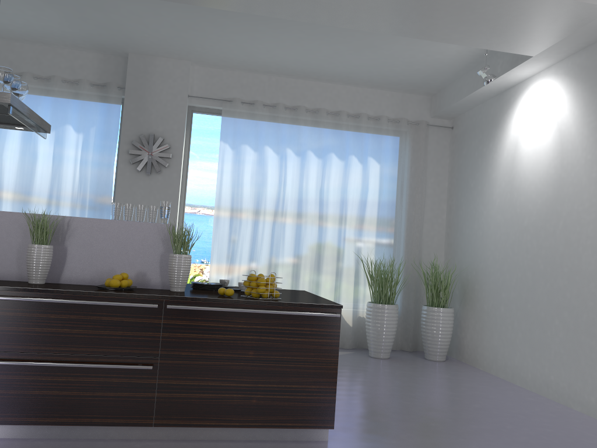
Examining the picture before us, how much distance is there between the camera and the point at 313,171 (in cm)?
677

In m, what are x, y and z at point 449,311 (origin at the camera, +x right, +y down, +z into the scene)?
(1.83, 1.06, 6.27)

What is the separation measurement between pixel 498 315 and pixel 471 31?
9.91ft

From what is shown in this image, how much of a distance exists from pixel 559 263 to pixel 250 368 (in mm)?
3213

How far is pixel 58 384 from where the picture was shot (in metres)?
2.93

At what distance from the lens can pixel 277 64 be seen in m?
6.40

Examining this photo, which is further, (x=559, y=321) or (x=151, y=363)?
(x=559, y=321)

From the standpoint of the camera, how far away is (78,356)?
296cm

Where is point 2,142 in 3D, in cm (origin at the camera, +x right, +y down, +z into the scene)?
(-352, -98, 616)

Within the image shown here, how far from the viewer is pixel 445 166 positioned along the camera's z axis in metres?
7.19

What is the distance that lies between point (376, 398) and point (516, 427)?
1100mm

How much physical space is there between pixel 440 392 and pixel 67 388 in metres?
3.21

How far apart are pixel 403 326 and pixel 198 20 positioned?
4.53 metres

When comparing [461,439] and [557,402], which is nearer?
[461,439]

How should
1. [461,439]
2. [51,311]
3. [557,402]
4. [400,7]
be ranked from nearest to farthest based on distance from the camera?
[51,311] < [461,439] < [400,7] < [557,402]

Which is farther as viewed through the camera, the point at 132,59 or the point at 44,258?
the point at 132,59

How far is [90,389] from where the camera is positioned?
9.72 feet

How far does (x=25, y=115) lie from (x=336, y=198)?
3.93 meters

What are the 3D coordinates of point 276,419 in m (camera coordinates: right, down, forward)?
(-0.13, 1.18, 3.14)

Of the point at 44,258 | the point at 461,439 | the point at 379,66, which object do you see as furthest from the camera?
the point at 379,66

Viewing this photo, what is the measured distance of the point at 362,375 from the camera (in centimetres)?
519

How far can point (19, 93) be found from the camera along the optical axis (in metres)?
3.92

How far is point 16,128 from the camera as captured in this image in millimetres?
4259
